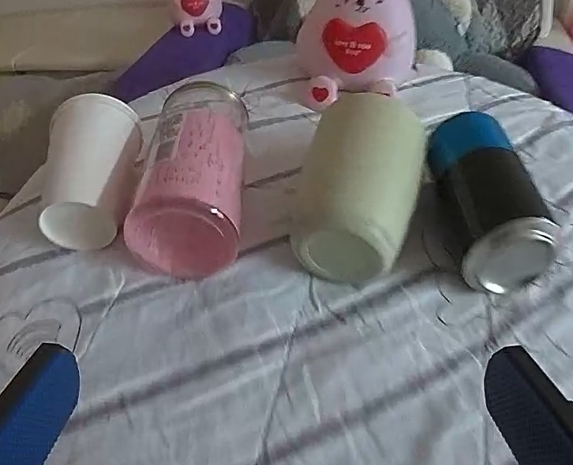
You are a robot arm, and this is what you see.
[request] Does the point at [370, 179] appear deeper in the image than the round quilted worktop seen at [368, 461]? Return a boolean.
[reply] True
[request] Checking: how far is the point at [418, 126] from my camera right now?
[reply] ~309 mm.
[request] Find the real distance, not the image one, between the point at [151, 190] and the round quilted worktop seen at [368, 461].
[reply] ~185 mm.
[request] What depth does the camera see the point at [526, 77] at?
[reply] ~822 mm.
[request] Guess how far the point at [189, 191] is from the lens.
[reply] ~264 mm.
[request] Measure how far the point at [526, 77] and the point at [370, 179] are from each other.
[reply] ~737 mm.
